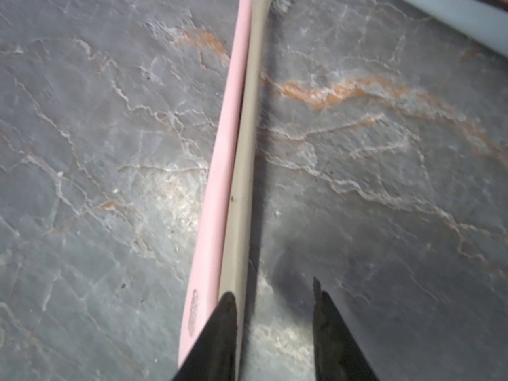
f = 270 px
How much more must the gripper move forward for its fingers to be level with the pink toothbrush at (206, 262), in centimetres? Roughly 2.2 cm
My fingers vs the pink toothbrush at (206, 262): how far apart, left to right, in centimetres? Left: 2.9 cm
